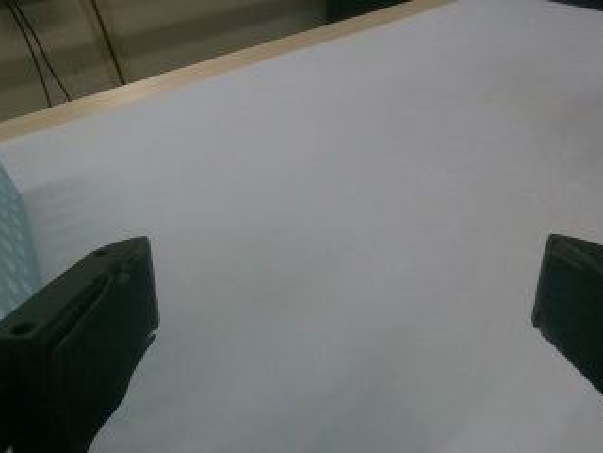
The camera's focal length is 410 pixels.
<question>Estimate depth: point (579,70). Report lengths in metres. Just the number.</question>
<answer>0.375</answer>
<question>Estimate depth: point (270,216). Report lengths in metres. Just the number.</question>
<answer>0.254</answer>
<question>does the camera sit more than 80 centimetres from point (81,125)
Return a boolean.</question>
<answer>False</answer>
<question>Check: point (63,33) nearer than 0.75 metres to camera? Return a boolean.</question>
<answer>False</answer>
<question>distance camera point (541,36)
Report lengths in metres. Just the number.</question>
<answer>0.441</answer>
